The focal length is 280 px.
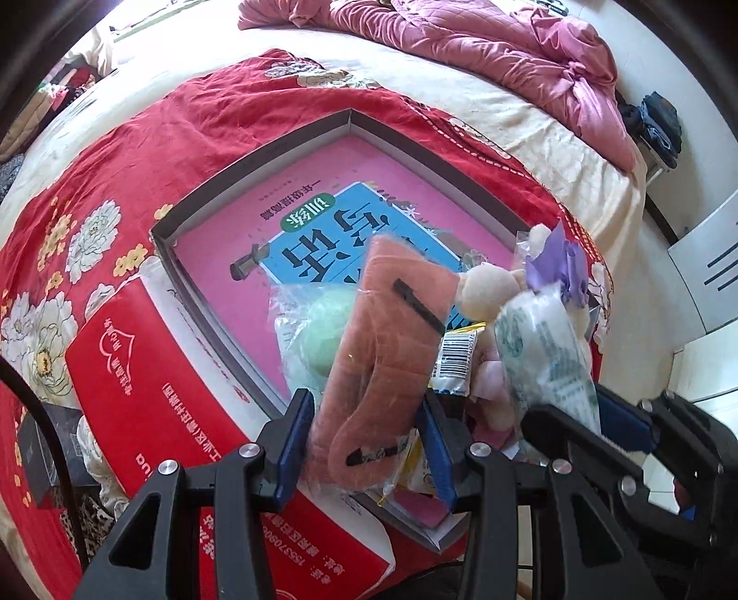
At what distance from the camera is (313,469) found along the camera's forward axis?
89mm

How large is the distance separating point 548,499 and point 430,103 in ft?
1.422

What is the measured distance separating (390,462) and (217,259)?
0.184 meters

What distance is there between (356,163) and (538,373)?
0.768ft

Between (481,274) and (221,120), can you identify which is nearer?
(481,274)

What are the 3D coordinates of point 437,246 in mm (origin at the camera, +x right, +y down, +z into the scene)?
(55, -60, 212)

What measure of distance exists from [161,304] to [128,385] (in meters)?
0.041

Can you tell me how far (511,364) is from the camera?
0.092 meters

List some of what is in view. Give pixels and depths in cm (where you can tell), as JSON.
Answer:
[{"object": "pink book", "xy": [295, 222], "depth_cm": 20.8}, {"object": "red floral cloth", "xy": [116, 153]}, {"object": "shallow grey box", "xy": [258, 153], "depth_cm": 20.1}]

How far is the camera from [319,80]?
0.306 m

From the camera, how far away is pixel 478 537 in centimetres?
4.7

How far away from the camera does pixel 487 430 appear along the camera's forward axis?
163 millimetres

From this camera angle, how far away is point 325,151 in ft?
0.772

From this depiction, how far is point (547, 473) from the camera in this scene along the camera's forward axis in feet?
0.206

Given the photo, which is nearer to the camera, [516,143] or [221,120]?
[221,120]

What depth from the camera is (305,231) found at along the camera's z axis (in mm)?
206

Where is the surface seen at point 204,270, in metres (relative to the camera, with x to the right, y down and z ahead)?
(-0.123, -0.039, 0.187)

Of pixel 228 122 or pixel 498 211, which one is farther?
pixel 228 122
